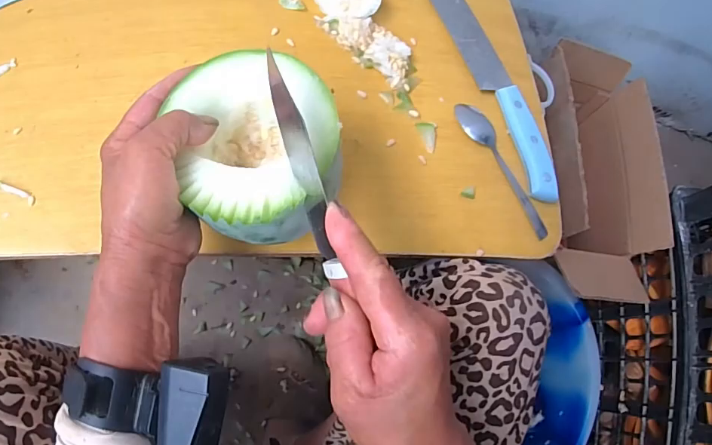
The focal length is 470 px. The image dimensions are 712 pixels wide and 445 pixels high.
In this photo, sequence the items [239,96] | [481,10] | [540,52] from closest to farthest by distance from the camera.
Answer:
[239,96]
[481,10]
[540,52]

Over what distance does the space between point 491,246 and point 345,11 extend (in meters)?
0.252

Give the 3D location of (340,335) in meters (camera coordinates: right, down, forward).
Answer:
(-0.007, 0.057, 0.228)

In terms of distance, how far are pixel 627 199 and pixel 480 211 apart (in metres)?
0.355

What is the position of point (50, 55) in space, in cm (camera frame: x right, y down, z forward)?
(-27.7, -17.5, 35.4)

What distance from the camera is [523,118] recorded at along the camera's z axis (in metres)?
0.420

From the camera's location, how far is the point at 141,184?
0.723ft

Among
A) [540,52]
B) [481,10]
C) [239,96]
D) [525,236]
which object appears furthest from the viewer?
[540,52]

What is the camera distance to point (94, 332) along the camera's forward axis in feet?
0.708

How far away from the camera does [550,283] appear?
58.8 centimetres

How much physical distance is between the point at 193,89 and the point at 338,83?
0.167m

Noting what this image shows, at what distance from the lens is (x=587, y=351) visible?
0.589 metres

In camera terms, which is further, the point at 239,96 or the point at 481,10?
the point at 481,10

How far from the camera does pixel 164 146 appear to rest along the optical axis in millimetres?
227

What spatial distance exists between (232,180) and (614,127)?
2.067ft

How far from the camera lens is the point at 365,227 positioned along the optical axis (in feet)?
1.231

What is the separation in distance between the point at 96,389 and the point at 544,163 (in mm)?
400

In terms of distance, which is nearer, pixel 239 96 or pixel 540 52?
pixel 239 96

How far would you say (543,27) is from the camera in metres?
0.673

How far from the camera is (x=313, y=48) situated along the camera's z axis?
16.09 inches

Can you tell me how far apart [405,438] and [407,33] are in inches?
14.69

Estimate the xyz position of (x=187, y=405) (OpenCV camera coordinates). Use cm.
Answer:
(-8.3, 9.1, 20.7)
